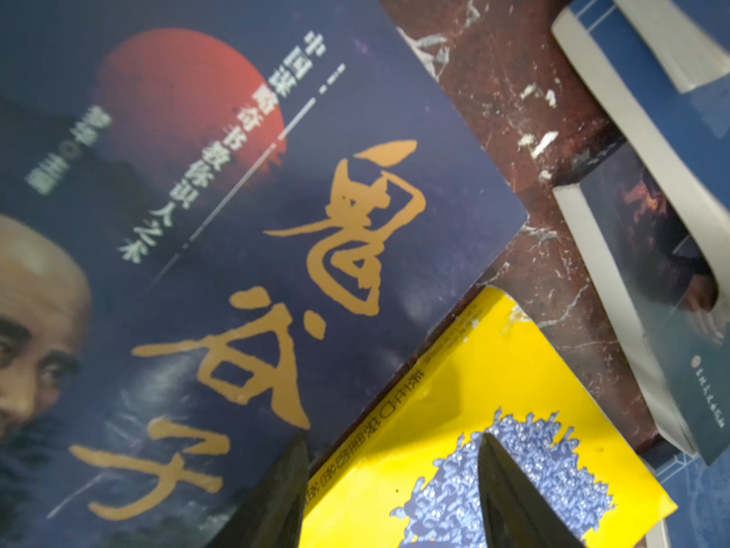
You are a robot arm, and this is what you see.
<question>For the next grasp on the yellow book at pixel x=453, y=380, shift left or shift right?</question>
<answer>right</answer>
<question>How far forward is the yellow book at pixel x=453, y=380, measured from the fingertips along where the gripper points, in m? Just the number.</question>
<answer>0.017</answer>
